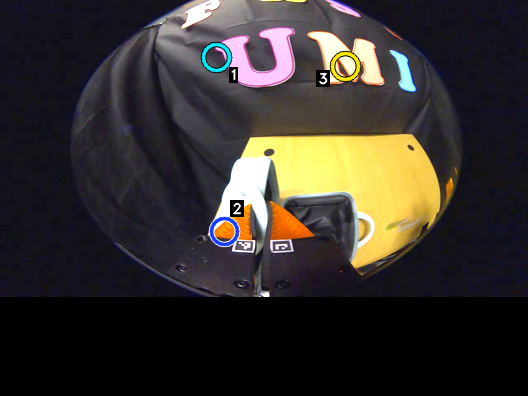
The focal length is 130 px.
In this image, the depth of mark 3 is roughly 210 millimeters.
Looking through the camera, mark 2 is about 77 millimeters away.
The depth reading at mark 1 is 230 millimeters.
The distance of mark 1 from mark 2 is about 369 millimeters.
